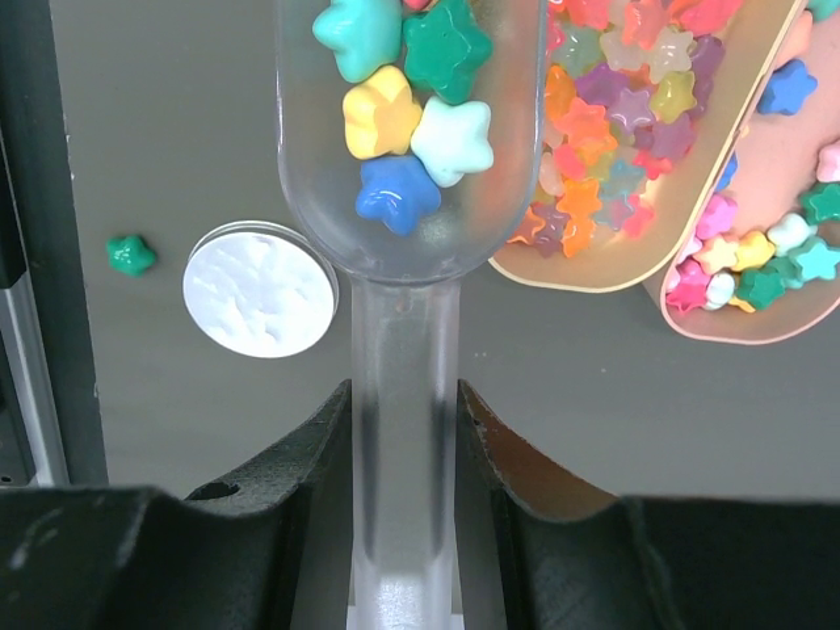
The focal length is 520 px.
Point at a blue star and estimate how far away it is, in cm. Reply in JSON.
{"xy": [400, 193], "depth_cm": 10.3}
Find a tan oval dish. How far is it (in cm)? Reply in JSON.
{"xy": [617, 263], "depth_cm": 26.7}
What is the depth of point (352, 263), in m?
0.108
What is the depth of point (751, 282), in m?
0.278
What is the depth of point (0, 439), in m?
0.352
